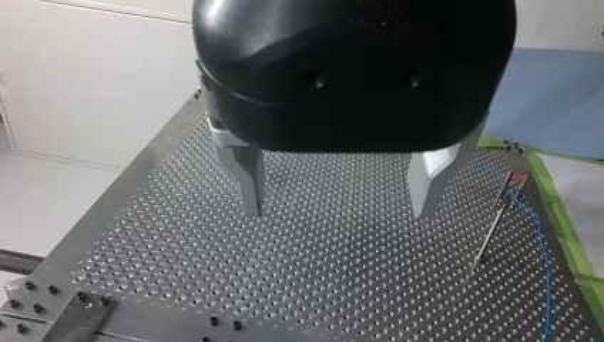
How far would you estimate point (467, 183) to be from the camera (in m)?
0.898

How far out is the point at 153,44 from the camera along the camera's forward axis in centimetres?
154.7

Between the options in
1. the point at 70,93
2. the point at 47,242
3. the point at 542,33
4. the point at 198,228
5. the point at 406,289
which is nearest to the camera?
the point at 406,289

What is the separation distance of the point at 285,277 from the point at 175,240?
0.587ft

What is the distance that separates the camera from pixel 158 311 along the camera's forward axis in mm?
552

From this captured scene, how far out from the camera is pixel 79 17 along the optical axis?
59.65 inches

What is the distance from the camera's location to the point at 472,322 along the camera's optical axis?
59.8 centimetres

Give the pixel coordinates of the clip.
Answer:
(514, 177)

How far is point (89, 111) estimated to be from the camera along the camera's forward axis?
173.5 centimetres

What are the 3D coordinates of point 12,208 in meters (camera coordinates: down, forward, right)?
(0.092, 1.652, -1.123)

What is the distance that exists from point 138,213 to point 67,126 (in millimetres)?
1331

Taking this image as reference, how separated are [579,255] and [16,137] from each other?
2.057m

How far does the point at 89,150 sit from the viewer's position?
72.65 inches

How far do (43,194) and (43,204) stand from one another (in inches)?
2.55

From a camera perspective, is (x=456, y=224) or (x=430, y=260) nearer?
(x=430, y=260)

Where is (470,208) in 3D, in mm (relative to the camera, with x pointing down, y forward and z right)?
(46, 822, 310)

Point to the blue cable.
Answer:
(547, 275)

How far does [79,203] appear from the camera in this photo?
1725 mm

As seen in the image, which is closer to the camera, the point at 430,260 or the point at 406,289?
the point at 406,289
